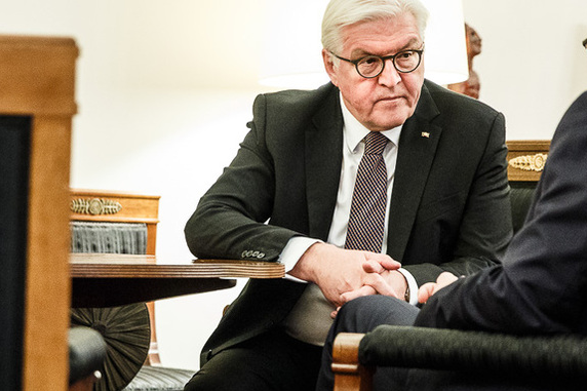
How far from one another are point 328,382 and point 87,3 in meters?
2.82

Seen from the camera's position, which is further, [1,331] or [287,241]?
[287,241]

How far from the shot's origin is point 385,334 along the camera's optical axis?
1855mm

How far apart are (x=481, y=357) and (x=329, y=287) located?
79 centimetres

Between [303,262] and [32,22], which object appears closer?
[303,262]

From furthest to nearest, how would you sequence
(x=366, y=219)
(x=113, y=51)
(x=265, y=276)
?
(x=113, y=51) > (x=366, y=219) > (x=265, y=276)

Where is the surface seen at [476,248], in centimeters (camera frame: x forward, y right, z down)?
(280, 47, 14)

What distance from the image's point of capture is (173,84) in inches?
182

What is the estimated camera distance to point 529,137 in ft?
16.5

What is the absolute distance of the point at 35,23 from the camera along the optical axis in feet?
14.7

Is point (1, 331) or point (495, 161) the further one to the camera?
point (495, 161)

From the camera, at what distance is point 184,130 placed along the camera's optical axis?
462 cm

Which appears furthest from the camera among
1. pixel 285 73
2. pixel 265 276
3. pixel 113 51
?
pixel 113 51

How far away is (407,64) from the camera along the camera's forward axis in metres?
2.82

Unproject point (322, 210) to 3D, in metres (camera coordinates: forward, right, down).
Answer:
(2.82, 0.08, 0.04)

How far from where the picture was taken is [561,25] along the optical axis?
508 cm

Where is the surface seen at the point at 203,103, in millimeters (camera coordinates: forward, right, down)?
(4642, -383, -395)

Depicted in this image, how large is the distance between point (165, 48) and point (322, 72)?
1.02 m

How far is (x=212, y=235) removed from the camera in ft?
8.74

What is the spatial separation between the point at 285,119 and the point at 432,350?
1.26 metres

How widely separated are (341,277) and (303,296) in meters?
0.25

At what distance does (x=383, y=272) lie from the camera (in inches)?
99.9

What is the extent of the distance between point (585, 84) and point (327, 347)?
3.32m
